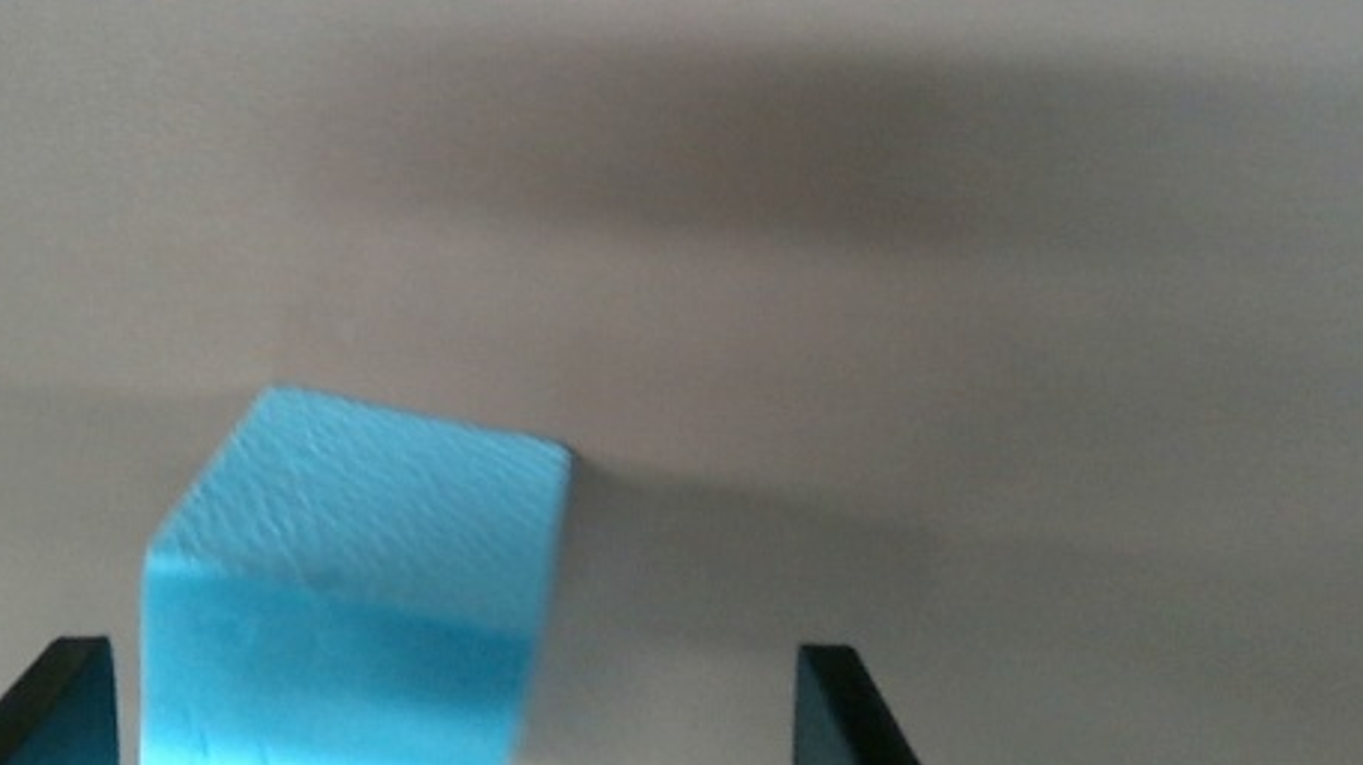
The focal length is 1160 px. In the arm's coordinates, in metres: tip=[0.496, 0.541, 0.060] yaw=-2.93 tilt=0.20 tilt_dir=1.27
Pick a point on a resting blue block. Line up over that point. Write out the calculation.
Resting blue block: at (345, 581)
Where the gripper would land: (483, 596)
Offset right in the picture ≈ -0.021 m
Offset up in the picture ≈ 0.003 m
Picture right, in the arm's axes = (cos(yaw), sin(yaw)) = (cos(-2.93), sin(-2.93)) = (-0.978, -0.210)
Picture up, in the arm's axes = (-sin(yaw), cos(yaw)) = (0.210, -0.978)
Move = offset right × picture right + offset up × picture up = -0.021 × (-0.978, -0.210) + 0.003 × (0.210, -0.978) = (0.021, 0.001) m
Target = tip + move = (0.496, 0.541) + (0.021, 0.001) = (0.517, 0.542) m
Length of the move = √(0.021² + 0.001²) = 0.021 m
Already lined up (within 0.02 m)? 0.021 ≥ 0.02, so no
